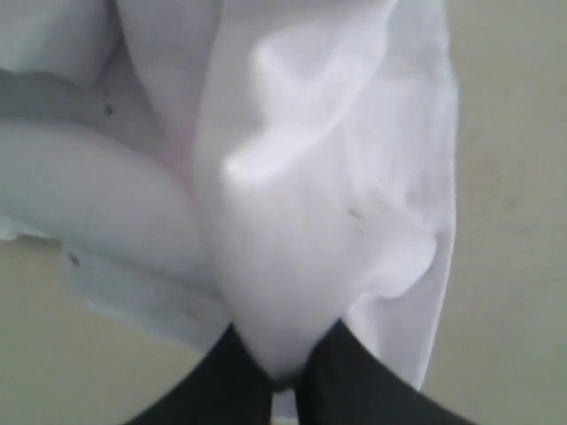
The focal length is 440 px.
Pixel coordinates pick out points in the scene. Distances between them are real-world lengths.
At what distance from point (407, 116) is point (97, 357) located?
183 millimetres

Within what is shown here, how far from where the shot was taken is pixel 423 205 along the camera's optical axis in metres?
0.177

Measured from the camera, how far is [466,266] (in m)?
0.181

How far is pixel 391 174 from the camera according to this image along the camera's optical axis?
0.570 ft

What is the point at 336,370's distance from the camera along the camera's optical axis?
0.072 meters

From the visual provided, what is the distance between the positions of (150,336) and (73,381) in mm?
49

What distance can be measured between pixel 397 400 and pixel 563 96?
0.152 meters

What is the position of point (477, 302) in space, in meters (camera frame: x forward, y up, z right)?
(0.182, -0.045, 0.081)

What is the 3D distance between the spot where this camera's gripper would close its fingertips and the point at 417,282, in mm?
83

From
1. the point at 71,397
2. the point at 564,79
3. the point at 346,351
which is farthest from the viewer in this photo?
the point at 71,397

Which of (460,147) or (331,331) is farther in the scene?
(460,147)

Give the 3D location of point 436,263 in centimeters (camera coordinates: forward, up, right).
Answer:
(18.0, -2.8, 6.3)

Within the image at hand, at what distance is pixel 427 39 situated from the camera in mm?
171

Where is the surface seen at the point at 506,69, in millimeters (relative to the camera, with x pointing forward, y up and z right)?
(168, 48, 85)

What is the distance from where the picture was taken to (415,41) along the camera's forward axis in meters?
0.171

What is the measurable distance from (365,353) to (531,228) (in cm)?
12.9

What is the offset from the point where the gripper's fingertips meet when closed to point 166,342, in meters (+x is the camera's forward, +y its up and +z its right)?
(0.088, -0.038, -0.054)

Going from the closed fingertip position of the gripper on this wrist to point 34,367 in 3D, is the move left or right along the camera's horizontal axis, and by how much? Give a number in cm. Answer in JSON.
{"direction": "left", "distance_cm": 12.4}

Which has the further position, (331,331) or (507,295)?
(507,295)

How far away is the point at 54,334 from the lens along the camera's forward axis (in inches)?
8.56

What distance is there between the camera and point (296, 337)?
8.5 cm

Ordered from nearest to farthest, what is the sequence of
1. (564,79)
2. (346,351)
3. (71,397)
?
(346,351) < (564,79) < (71,397)

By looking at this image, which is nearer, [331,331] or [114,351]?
[331,331]

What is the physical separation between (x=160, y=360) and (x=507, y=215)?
168 mm

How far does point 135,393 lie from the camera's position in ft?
0.702

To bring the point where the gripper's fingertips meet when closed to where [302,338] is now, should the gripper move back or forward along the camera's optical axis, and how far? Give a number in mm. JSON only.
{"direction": "back", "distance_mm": 37}
